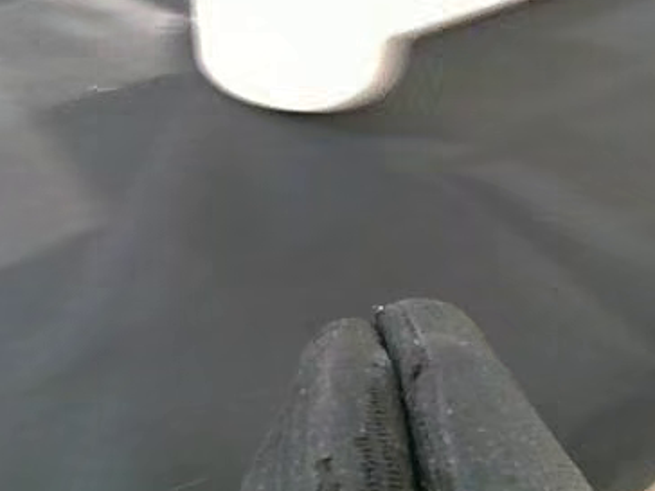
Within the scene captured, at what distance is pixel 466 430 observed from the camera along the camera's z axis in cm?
6.7

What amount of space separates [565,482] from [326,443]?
0.84 inches

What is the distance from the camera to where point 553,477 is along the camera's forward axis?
63 mm

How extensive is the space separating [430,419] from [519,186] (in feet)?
0.567

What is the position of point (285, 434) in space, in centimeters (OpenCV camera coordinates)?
(-0.4, 1.9, 7.2)

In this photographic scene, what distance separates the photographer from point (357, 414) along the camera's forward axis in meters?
0.068

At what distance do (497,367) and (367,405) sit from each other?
0.061 ft

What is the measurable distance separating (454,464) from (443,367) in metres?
0.012

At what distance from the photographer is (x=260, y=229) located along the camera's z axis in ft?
0.666

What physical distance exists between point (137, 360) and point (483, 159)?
127 mm

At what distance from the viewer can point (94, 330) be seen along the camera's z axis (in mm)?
175

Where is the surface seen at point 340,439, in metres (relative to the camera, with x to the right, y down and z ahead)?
(0.001, 0.018, 0.066)

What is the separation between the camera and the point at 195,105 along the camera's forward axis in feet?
0.759

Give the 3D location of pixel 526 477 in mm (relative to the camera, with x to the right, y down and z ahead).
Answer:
(17, 20, 62)

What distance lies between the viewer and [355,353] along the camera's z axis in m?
0.079

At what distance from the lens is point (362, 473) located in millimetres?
63

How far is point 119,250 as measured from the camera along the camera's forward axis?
192 mm
